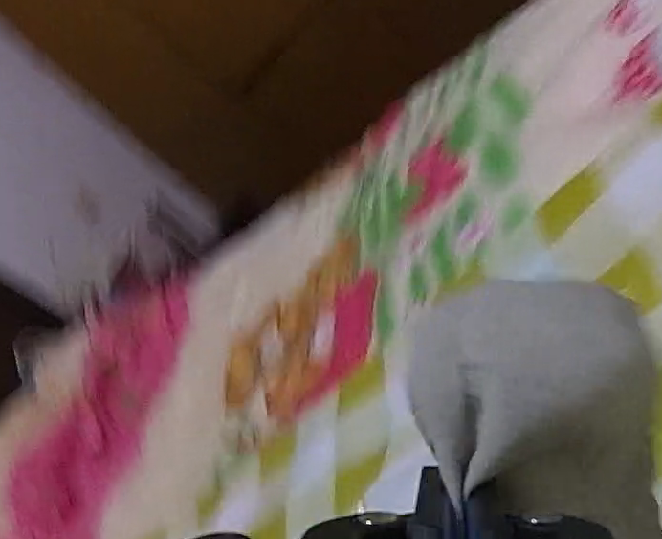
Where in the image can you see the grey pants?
(543, 399)

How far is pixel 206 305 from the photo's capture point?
126.7 centimetres

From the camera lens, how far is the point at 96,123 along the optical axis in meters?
2.421

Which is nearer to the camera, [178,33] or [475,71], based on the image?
[475,71]

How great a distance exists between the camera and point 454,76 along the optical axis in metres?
1.100

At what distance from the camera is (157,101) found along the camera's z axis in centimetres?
239.9

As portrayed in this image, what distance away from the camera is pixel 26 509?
3.301 ft

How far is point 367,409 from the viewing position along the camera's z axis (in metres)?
0.551

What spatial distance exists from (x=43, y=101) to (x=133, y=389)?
143.3cm

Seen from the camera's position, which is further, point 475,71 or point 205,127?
point 205,127

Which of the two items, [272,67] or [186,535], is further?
[272,67]

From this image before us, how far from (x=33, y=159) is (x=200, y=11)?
708 millimetres

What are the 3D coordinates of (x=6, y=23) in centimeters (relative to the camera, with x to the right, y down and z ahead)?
(-119.6, -88.8, 228.3)

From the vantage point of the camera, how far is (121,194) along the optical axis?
2304mm

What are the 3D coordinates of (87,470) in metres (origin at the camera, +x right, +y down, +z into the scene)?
(-0.408, 0.318, 1.091)

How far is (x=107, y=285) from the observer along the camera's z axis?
1742 millimetres

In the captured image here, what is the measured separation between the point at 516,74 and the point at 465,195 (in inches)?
8.92

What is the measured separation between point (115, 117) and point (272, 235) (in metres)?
1.405
